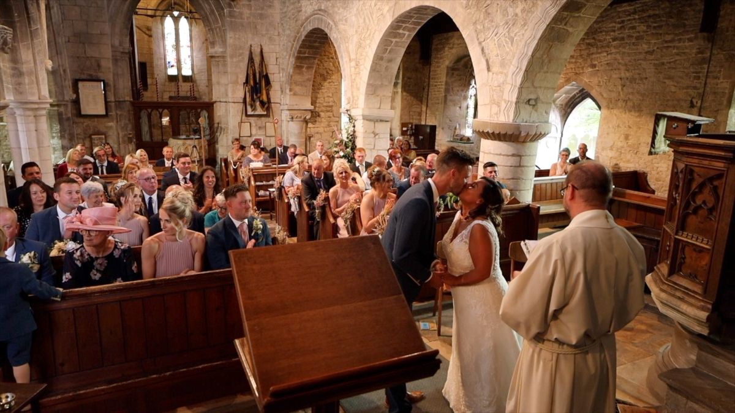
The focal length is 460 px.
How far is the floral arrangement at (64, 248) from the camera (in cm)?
390.2
